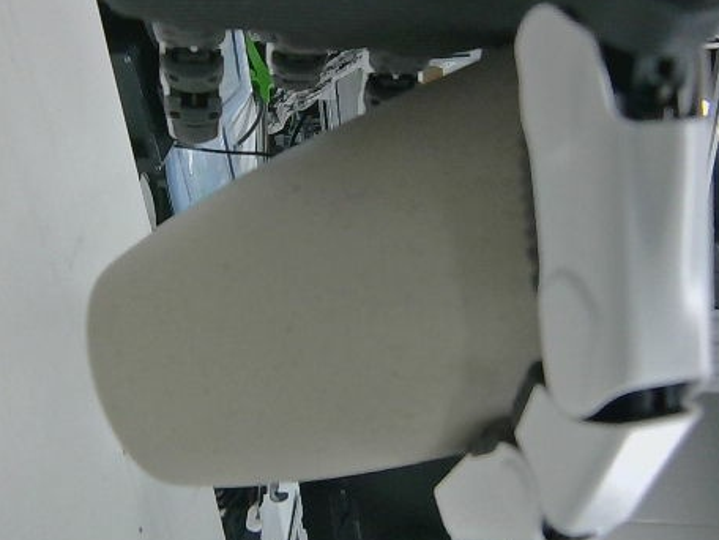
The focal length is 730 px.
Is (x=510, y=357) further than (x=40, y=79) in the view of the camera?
No

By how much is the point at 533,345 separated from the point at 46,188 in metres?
0.415

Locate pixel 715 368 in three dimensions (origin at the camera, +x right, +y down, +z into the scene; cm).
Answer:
(27.1, 7.5, 57.8)

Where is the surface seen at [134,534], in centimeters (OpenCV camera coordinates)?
(-17.9, 21.0, 58.2)

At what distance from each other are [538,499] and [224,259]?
5.8 centimetres

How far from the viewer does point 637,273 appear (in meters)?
0.077

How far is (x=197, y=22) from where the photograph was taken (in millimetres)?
90

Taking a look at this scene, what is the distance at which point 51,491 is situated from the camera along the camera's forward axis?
17.94 inches

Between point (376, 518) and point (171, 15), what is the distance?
1.141 meters

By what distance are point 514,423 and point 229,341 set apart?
0.045 m

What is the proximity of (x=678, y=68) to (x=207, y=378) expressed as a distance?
0.082m

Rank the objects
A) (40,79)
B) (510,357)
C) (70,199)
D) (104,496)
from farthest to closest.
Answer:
(104,496) → (70,199) → (40,79) → (510,357)

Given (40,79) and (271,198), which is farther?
(40,79)

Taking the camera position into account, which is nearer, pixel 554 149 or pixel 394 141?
pixel 554 149

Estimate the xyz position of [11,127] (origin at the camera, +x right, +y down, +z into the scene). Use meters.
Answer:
(-0.202, -0.083, 0.410)

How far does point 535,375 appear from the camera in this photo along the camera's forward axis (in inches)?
3.75

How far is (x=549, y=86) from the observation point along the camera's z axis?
79 mm

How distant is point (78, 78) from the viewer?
1.589 ft

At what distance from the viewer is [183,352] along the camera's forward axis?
0.120 m

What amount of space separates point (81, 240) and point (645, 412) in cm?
46.6

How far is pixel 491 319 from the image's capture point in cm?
10.2

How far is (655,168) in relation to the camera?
74 millimetres

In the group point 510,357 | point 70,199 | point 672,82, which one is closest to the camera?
point 672,82
